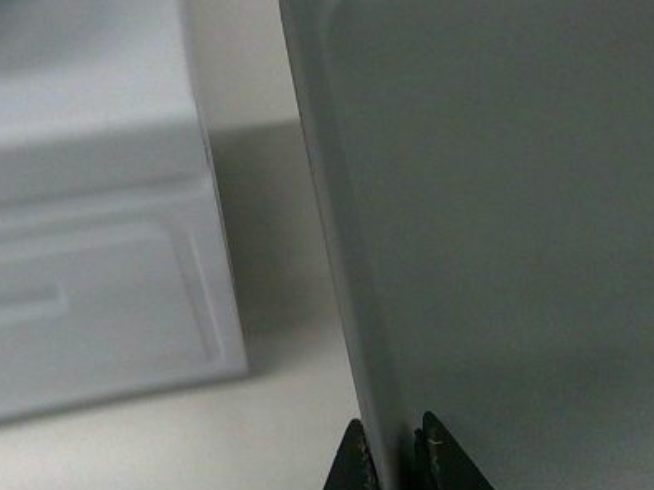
What's the camera-distance offset of the surface at (17,434) beyond the surface at (426,96)? 71 mm
What's the distance from my viewpoint to the surface at (544,221)? 125 mm
What's the distance to the surface at (76,266) from the camera position? 159 mm
distance from camera to the surface at (554,416)? 105 mm
Could you tell me how far apart the surface at (76,266) and the surface at (352,276) really are? 80 mm
How much distance separates the camera from the surface at (443,99)? 143 mm
Give me the depth of the surface at (352,276). 111 mm
